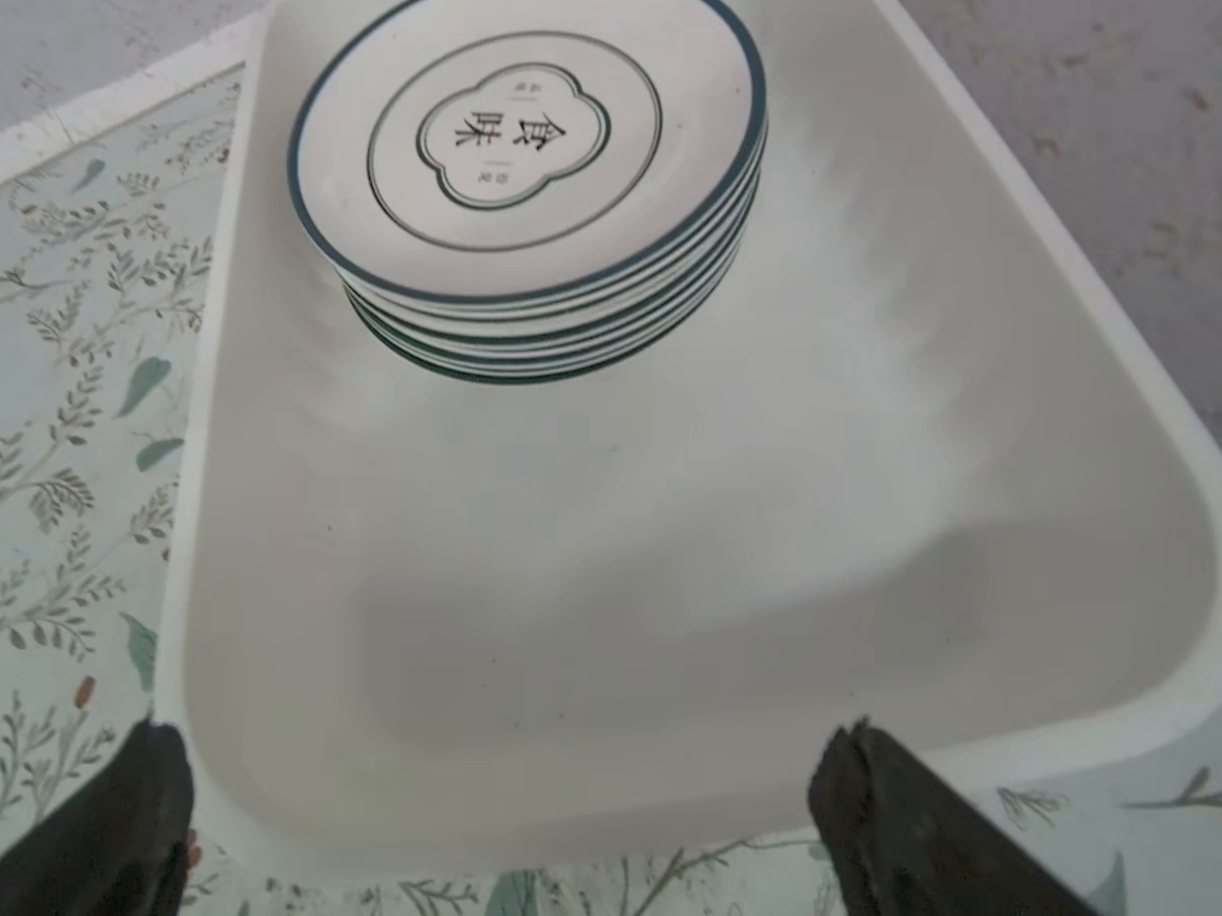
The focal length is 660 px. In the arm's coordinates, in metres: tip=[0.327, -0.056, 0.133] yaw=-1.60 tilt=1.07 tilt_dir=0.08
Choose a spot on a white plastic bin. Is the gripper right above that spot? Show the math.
White plastic bin: pixel (707, 581)
Where the gripper would land: (602, 824)
Gap right in the picture ≈ 0.039 m
Gap up in the picture ≈ 0.065 m
Picture right, in the arm's axes = (cos(yaw), sin(yaw)) = (cos(-1.60), sin(-1.60)) = (-0.029, -1.000)
Picture up, in the arm's axes = (-sin(yaw), cos(yaw)) = (1.000, -0.029)
Move = gap right · picture right + gap up · picture up = 0.039 · (-0.029, -1.000) + 0.065 · (1.000, -0.029) = (0.064, -0.041) m
Goal = tip + move = (0.327, -0.056) + (0.064, -0.041) = (0.391, -0.097) m
Length of the move = √(0.064² + (-0.041)²) = 0.076 m
Lined up (within 0.02 m)? 0.076 ≥ 0.02, so no
